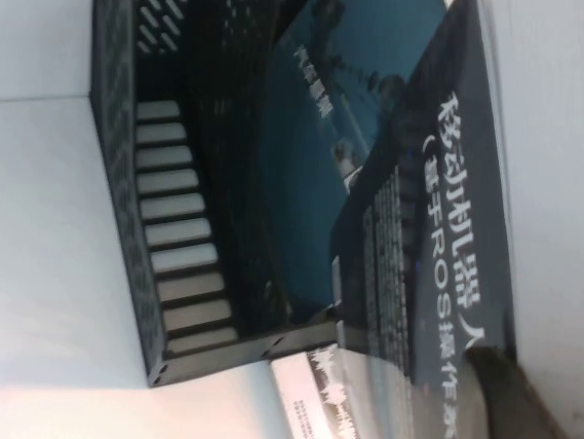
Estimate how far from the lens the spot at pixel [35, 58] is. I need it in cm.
It's roughly 49.1 centimetres from the lens.
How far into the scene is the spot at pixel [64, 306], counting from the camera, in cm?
Looks like 48.4 centimetres.
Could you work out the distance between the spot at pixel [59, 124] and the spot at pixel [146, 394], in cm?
~25.2 centimetres
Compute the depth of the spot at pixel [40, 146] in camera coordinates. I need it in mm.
Its depth is about 541 millimetres.
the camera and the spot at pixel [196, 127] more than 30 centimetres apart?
Yes
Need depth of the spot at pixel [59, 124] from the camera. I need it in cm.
About 55.5 centimetres.
